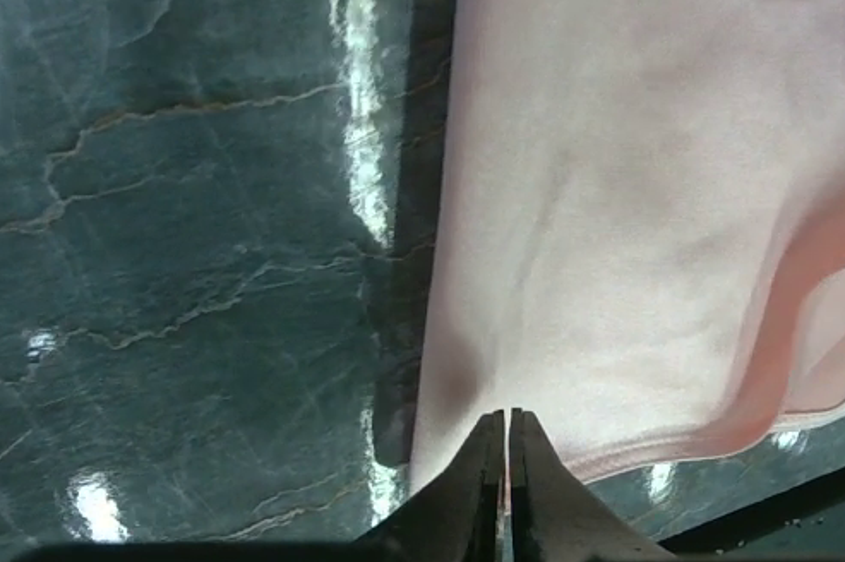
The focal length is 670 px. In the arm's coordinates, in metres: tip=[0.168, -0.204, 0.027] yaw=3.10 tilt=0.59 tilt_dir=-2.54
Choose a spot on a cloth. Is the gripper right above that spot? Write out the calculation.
Cloth: at (749, 167)
Spot straight below the gripper: (471, 388)
Error right in the picture ≈ 0.078 m
Error up in the picture ≈ 0.044 m
Picture right, in the arm's axes = (cos(yaw), sin(yaw)) = (cos(3.10), sin(3.10)) = (-0.999, 0.042)
Picture up, in the arm's axes = (-sin(yaw), cos(yaw)) = (-0.042, -0.999)
Move = error right · picture right + error up · picture up = 0.078 · (-0.999, 0.042) + 0.044 · (-0.042, -0.999) = (-0.080, -0.041) m
Goal = tip + move = (0.168, -0.204) + (-0.080, -0.041) = (0.088, -0.245) m
Distance to move = √((-0.080)² + (-0.041)²) = 0.090 m
Lined up (within 0.02 m)? 0.090 ≥ 0.02, so no
